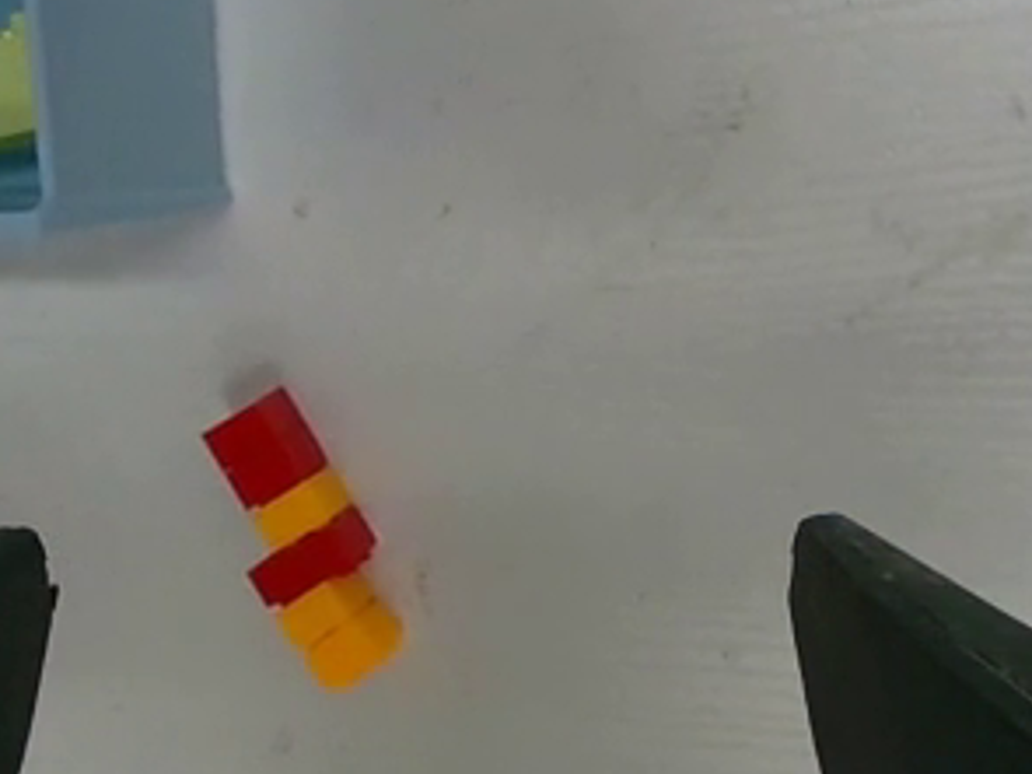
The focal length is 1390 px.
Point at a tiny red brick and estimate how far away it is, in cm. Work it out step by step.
Pixel: (330, 555)
Edges: (259, 594), (370, 529)
Size in the image = sqrt((370 - 259)^2 + (594 - 529)^2) = 129 px
True size: about 2.8 cm
Distance = focal length * true size / size in the image = 1390 * 2.8 / 129 = 30.2 cm
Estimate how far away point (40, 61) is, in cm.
23.1
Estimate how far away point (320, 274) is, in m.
0.300
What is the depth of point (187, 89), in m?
0.284
